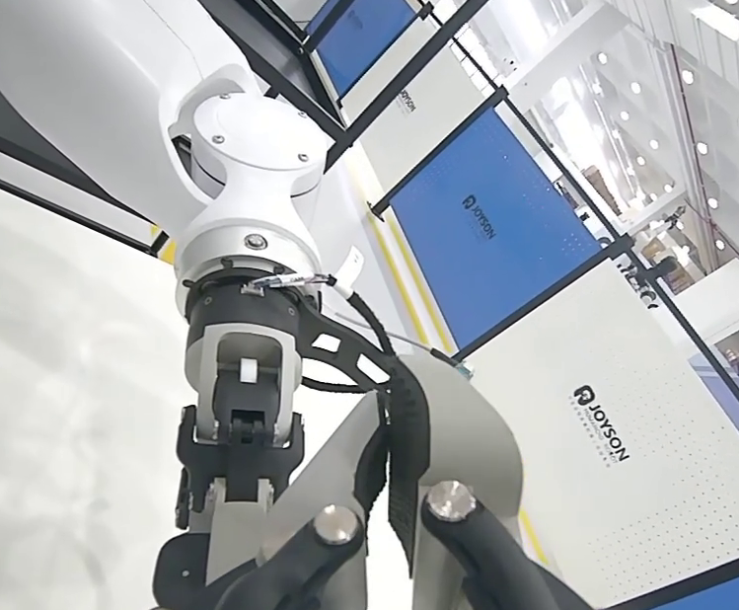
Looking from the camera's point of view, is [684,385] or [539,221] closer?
[684,385]

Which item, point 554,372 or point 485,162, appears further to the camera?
point 485,162

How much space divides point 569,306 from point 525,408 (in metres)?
0.33

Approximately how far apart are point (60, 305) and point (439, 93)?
1791 mm

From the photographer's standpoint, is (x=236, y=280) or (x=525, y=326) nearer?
(x=236, y=280)

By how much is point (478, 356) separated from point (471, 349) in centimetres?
3.4

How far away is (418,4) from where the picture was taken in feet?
6.35

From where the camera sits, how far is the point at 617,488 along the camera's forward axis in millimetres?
1188

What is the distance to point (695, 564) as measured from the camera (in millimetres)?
1033

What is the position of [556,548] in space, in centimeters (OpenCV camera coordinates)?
(50.7, 65.8, 123.1)

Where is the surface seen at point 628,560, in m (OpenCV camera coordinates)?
(0.654, 0.642, 1.121)

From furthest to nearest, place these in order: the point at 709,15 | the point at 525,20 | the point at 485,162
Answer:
the point at 525,20 > the point at 709,15 > the point at 485,162

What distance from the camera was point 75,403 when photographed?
0.36 meters

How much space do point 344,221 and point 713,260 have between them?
132.68 inches

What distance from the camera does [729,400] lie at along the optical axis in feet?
3.73

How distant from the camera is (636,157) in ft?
12.83

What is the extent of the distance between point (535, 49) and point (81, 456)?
4028mm

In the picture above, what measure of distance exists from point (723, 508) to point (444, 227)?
1.20 meters

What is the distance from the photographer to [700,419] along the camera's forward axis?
113.5 cm

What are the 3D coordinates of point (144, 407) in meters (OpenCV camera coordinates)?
(-0.180, 0.081, 0.397)

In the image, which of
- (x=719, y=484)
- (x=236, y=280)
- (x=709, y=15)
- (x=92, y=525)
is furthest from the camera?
(x=709, y=15)

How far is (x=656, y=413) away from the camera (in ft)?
3.92

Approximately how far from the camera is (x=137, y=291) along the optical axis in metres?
0.46
